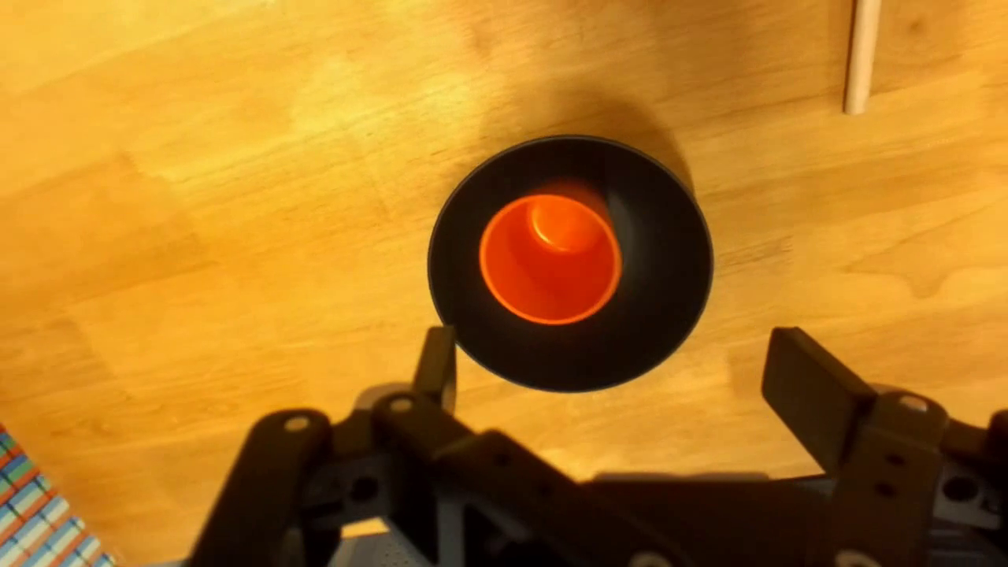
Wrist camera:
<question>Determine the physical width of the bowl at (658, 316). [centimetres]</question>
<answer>17.3 centimetres</answer>
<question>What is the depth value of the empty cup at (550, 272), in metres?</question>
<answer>0.389 metres</answer>
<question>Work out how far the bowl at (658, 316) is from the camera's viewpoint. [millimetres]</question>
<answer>386 millimetres</answer>
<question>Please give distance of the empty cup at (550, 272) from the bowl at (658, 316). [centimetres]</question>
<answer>7.8 centimetres</answer>
